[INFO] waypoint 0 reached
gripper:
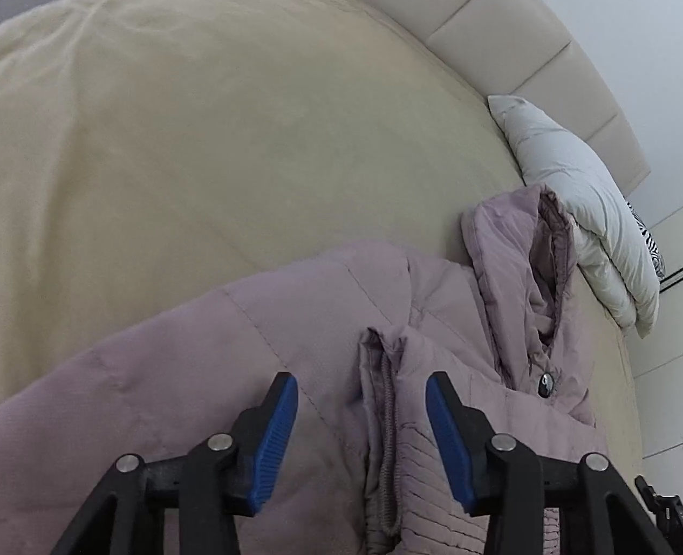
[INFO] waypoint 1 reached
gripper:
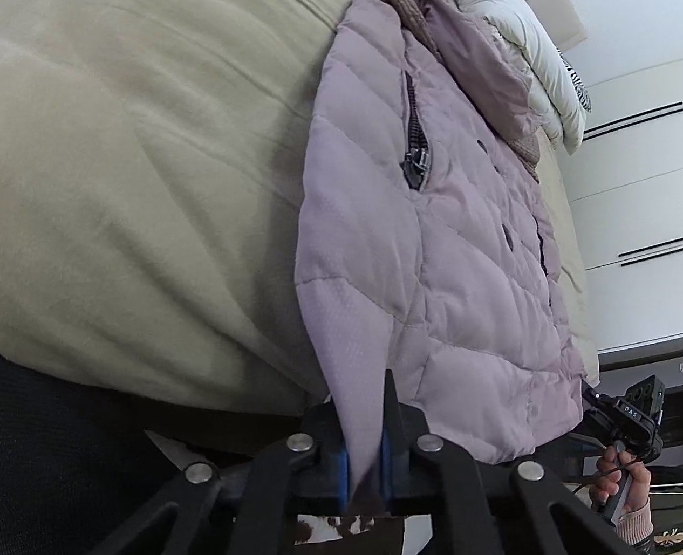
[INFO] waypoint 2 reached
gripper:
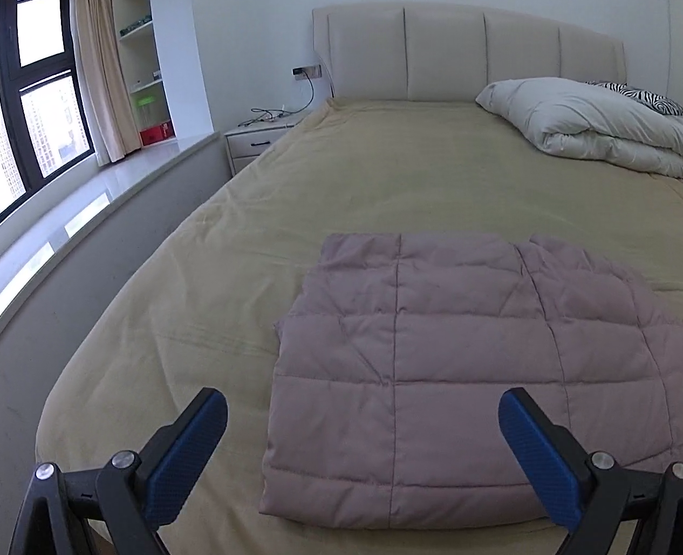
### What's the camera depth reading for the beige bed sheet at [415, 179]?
79.1 centimeters

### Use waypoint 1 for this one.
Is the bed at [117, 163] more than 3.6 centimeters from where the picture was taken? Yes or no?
yes

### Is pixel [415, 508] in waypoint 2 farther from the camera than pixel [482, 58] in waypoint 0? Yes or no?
no

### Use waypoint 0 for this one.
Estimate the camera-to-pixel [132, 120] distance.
17.5 centimeters

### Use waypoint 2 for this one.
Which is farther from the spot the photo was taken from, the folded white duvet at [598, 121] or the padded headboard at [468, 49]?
the padded headboard

